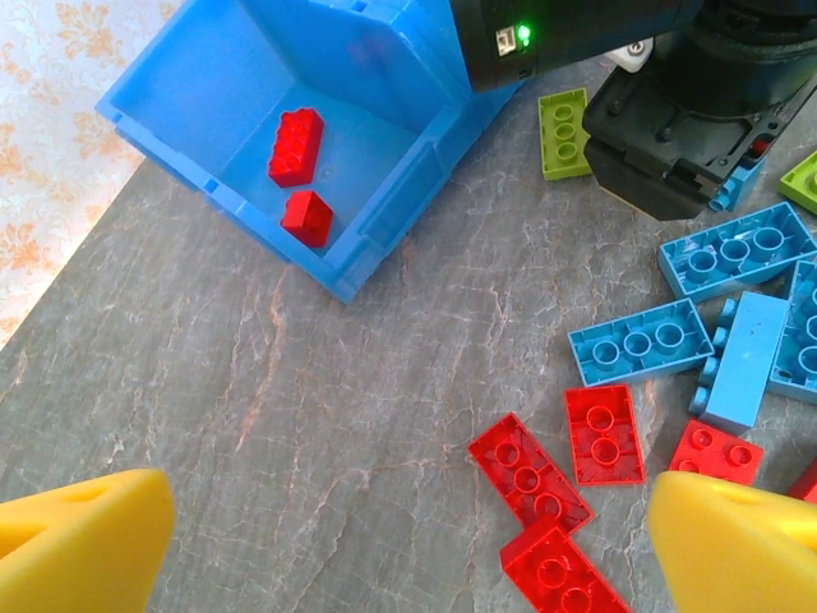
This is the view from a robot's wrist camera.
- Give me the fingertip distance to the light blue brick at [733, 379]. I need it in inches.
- Looks like 8.0 in.
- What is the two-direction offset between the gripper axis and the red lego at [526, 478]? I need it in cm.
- Aligning the claw with the red lego at [526, 478] in the end effector's frame takes 6.1 cm to the right and 12.0 cm down.
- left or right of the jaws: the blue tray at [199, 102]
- Left, no doubt.
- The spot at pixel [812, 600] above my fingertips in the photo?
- No.
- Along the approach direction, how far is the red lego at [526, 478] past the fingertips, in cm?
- 12.7 cm along the approach axis.
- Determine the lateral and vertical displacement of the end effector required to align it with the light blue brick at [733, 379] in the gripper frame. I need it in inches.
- Move the gripper 5.9 in to the right and 2.3 in down.
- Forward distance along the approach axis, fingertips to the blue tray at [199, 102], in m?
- Around 0.382 m to go.
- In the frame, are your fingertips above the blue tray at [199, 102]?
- No.
